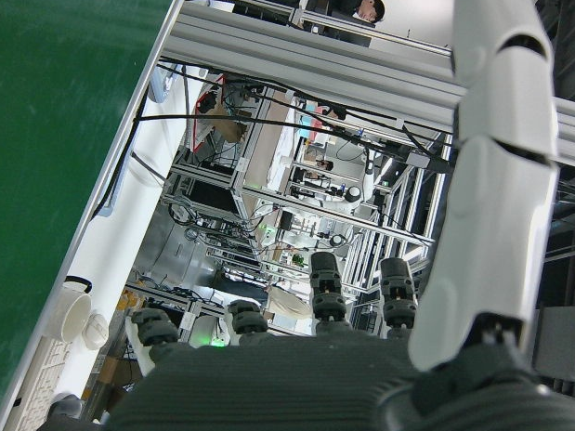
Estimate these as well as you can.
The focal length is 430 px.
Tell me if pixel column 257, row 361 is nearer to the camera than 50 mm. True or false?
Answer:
False.
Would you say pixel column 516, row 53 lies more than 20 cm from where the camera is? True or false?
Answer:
False.
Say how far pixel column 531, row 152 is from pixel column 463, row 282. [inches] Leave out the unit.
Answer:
1.1
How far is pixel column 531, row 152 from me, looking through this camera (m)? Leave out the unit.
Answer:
0.081
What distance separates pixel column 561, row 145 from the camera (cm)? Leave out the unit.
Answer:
46.2
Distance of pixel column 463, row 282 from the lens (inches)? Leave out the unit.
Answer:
3.2
